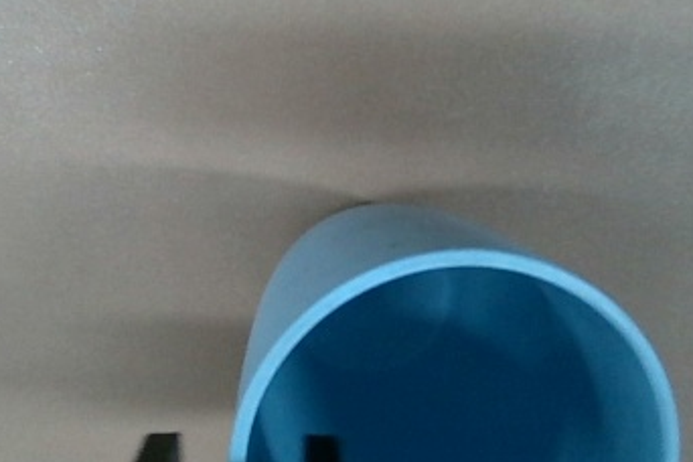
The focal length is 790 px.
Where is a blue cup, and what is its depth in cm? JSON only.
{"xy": [495, 400], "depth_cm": 19.4}
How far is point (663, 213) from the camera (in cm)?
23.3
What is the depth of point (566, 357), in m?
0.17
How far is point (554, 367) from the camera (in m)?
0.18
